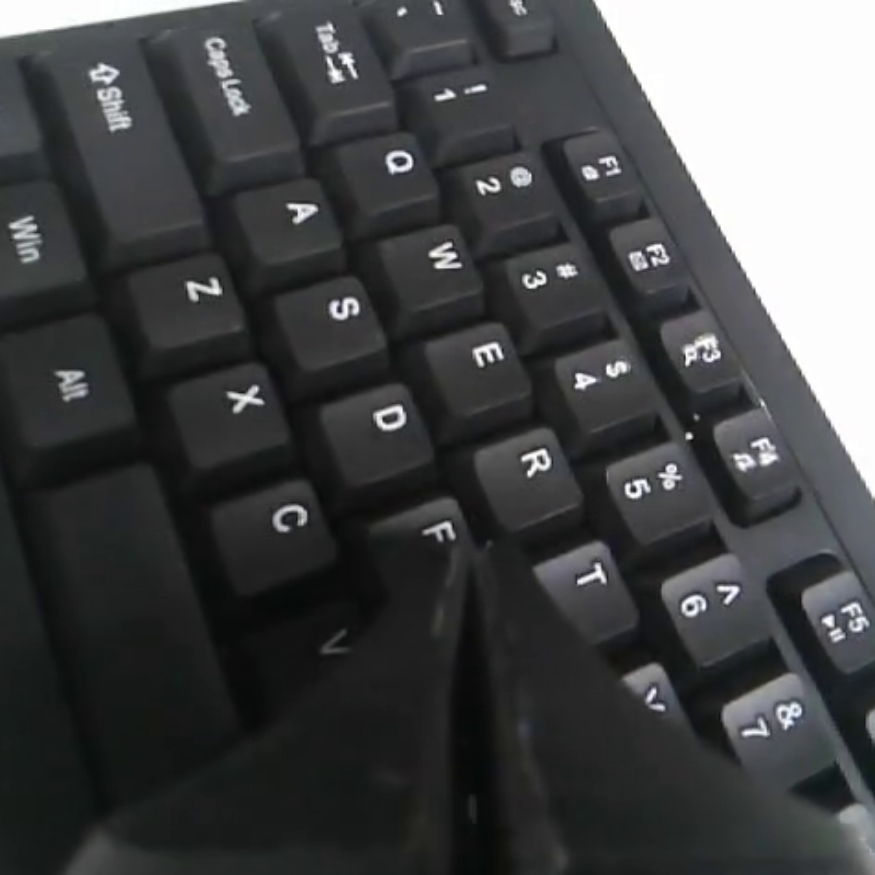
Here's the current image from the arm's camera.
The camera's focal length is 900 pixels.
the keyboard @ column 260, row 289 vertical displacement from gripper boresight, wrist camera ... up by 4.1 cm
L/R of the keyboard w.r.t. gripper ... left
